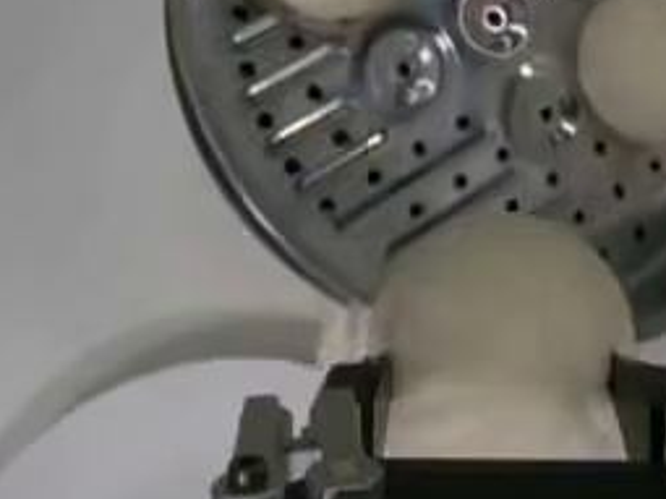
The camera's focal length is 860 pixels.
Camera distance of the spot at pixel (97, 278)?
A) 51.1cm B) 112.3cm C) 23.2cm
A)

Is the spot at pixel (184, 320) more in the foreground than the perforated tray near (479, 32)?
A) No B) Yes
A)

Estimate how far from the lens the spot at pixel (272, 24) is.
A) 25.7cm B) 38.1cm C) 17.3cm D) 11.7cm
B)

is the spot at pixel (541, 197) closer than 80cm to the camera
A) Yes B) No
A)

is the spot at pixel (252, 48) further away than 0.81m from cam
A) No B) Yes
A)

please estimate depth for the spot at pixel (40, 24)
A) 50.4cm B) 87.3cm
A)

